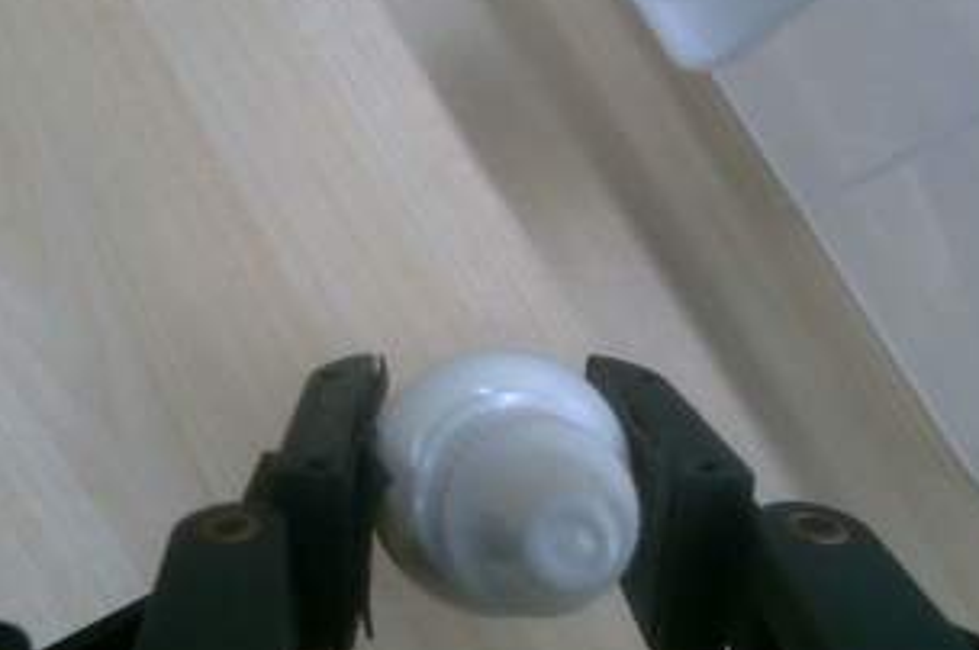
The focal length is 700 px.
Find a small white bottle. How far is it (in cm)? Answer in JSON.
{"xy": [507, 519], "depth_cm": 7.1}
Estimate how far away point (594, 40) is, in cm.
15.7
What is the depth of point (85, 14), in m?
0.15
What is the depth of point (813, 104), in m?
0.16
